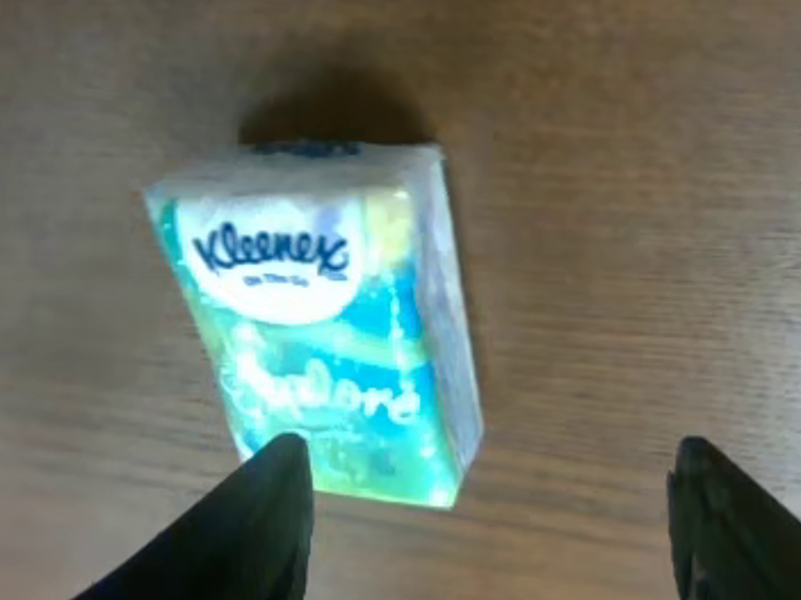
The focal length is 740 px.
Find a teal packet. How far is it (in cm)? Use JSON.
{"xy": [302, 226], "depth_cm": 12.8}
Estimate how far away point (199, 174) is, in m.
0.144
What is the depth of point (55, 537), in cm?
24.9
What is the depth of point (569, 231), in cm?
15.2
